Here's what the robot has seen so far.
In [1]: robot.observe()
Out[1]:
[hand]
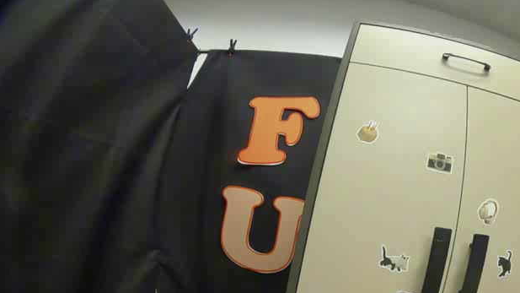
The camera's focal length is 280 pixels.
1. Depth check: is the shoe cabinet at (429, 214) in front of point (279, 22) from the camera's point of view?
yes
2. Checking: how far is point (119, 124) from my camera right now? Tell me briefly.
770mm or so.
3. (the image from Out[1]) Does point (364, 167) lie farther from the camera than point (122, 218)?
no
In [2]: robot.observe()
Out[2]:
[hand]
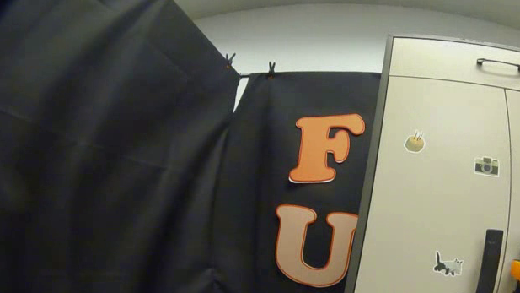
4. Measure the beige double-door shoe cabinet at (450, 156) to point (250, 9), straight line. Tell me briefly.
Around 2701mm, point to point.
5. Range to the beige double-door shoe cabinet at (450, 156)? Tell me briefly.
Estimated at 397mm.
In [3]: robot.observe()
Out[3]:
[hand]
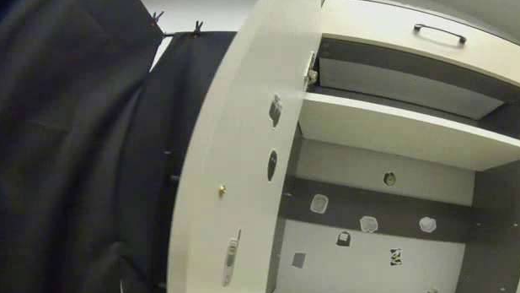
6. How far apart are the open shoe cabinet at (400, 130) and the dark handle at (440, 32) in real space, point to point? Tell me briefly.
Approximately 265mm.
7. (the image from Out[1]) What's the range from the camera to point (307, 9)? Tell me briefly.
About 1864mm from the camera.
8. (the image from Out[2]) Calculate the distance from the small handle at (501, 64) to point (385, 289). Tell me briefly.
Just about 615mm.
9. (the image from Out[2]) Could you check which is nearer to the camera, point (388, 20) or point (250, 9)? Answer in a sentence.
That would be point (388, 20).
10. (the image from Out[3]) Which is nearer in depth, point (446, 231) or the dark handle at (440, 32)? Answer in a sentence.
The dark handle at (440, 32) sits closer.
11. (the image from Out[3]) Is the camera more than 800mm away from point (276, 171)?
no
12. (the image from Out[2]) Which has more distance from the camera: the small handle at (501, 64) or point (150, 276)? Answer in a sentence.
Point (150, 276) sits farther back.
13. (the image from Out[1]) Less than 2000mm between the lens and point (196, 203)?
yes
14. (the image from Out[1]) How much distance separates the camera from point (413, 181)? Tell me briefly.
Estimated at 406mm.
